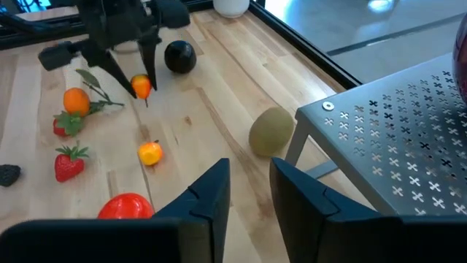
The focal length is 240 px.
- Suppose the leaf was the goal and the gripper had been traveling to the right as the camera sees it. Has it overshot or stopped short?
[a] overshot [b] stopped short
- a
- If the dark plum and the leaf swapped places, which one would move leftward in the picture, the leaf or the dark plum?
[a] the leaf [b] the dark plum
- b
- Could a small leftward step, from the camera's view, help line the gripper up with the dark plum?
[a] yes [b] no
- a
